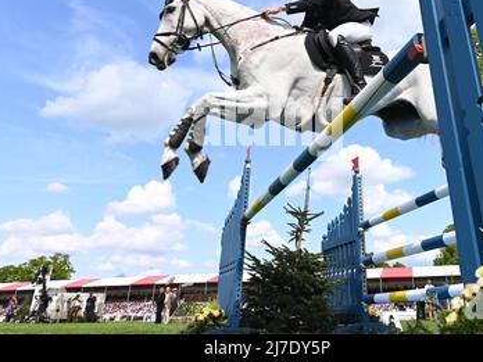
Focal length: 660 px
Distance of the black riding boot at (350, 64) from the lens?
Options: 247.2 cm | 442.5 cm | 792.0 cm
442.5 cm
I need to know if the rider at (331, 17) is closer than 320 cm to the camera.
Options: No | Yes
No
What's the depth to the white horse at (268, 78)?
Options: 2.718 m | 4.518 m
4.518 m
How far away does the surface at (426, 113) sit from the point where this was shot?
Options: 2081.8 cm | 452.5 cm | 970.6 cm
452.5 cm
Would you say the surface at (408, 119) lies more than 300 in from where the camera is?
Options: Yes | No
No
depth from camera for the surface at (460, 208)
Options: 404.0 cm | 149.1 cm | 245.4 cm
245.4 cm
